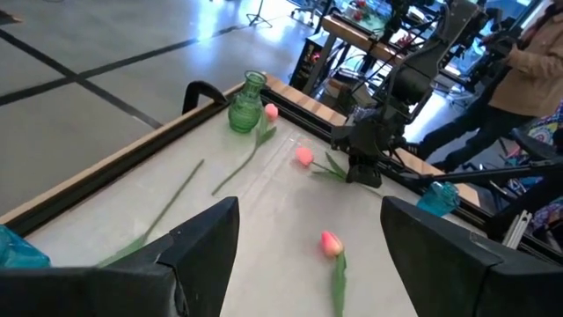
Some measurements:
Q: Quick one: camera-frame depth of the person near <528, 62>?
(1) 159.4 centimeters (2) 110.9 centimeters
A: (1)
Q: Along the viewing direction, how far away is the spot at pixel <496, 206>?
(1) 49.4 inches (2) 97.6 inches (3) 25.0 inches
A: (2)
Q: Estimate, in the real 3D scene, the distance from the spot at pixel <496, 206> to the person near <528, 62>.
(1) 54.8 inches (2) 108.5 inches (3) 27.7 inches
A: (1)
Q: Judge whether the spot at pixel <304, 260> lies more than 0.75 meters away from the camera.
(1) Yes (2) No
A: (2)
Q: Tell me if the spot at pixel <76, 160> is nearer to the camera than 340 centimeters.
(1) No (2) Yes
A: (2)
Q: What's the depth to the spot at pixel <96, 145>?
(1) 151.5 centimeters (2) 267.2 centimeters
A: (1)
